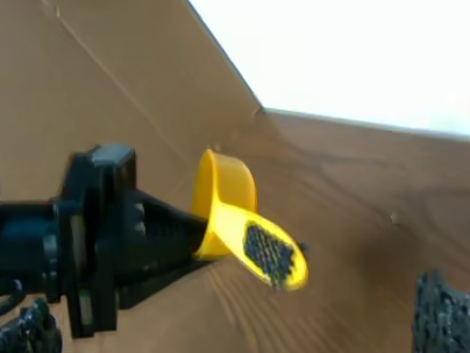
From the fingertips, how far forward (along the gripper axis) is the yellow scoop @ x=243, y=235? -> Roughly 2.7 in.
